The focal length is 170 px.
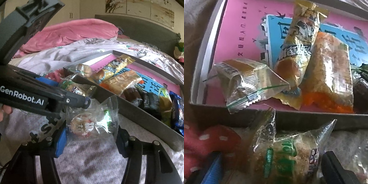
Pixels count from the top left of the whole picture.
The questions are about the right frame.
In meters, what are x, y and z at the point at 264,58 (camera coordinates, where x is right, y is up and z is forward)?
(-0.012, 0.035, 0.178)

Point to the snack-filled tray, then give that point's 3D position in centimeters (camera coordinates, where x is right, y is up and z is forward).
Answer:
[353, 120], at (6.3, -2.3, 13.0)

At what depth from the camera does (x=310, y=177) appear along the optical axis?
3.87 inches

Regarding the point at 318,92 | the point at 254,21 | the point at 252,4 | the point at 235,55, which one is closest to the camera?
the point at 318,92

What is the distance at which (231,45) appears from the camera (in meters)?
0.18

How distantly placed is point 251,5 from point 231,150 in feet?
0.68

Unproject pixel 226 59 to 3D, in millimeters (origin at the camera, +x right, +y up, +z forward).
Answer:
(-48, 33, 165)

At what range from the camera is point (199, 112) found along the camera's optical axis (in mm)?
104

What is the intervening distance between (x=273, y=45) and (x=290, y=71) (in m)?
0.06

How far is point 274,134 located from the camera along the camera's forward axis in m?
0.10

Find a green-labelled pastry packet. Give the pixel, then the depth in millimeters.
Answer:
(288, 164), 93 millimeters

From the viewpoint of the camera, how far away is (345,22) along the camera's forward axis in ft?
0.90

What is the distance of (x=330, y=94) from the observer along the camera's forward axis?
14.2 centimetres

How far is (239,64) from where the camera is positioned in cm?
12.2

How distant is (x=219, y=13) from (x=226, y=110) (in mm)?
143

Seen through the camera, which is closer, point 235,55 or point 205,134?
point 205,134

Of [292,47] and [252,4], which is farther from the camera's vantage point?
[252,4]

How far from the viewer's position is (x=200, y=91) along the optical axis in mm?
120
